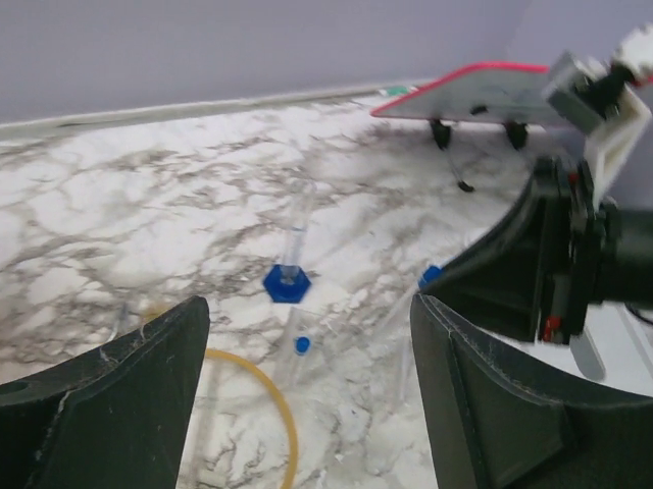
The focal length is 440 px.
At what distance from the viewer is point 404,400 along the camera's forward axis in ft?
1.53

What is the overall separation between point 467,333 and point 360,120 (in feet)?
2.25

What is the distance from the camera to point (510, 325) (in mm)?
272

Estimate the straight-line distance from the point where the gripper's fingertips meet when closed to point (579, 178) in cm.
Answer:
17.4

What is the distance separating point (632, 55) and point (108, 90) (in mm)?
647

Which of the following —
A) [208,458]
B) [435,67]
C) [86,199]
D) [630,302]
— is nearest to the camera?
[630,302]

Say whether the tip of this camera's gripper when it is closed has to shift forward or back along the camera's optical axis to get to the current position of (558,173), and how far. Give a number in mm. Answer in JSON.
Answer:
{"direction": "forward", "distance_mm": 93}

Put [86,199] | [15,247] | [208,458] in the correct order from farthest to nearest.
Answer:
1. [86,199]
2. [15,247]
3. [208,458]

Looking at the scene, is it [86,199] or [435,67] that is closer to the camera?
[86,199]

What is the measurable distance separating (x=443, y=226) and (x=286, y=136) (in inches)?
10.97

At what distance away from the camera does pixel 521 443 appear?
66 millimetres

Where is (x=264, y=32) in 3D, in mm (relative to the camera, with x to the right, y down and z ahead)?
(-93, -321, 669)

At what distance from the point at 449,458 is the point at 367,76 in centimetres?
80.4

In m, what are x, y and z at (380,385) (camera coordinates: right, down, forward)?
(0.058, 0.152, 0.471)

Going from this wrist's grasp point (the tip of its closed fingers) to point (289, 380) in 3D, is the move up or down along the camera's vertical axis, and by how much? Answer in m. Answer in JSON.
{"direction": "down", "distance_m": 0.121}

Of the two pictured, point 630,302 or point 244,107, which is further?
point 244,107

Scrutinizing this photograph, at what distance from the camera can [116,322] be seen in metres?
0.46

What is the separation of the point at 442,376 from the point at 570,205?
160 millimetres

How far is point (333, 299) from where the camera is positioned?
0.53 metres

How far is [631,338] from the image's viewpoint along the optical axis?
0.57 meters

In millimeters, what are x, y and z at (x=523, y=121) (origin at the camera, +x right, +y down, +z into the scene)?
(342, -213, 758)

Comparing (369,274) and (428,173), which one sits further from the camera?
(428,173)

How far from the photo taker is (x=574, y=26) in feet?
2.56

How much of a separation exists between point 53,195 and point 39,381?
1.836ft

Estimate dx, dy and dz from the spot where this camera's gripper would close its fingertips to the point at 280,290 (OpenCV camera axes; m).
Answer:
(-0.049, 0.033, 0.366)

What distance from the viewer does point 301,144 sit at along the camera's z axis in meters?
0.69

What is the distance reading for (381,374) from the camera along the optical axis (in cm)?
47.9
